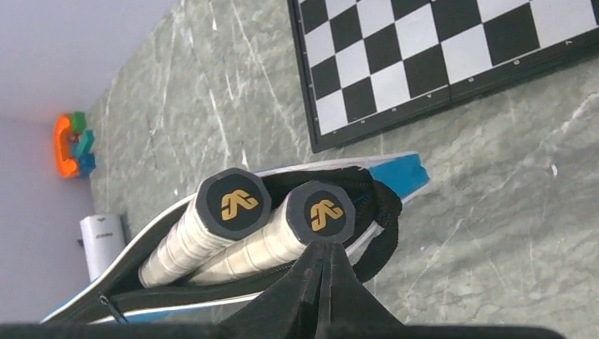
Operator: what depth is the surface at <582, 250> at
[millimeters] No need to be exact. Tell me briefly.
Robot: The camera is 286 mm from the surface at <582, 250>.
Operator: what depth is the surface at <167, 157> at
[millimeters] No need to be exact. Tell me briefly.
Robot: The camera is 705 mm from the surface at <167, 157>.
Operator: what depth is the surface at <59, 196> at
[millimeters] No need to be exact. Tell me briefly.
Robot: The camera is 938 mm from the surface at <59, 196>.
